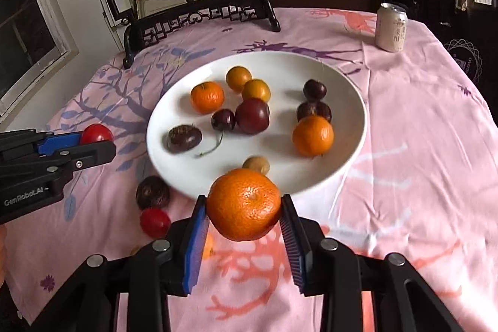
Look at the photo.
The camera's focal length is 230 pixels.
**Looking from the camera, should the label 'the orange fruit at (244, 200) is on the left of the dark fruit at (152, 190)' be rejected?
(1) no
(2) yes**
2

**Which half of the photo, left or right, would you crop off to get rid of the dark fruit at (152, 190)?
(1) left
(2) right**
1

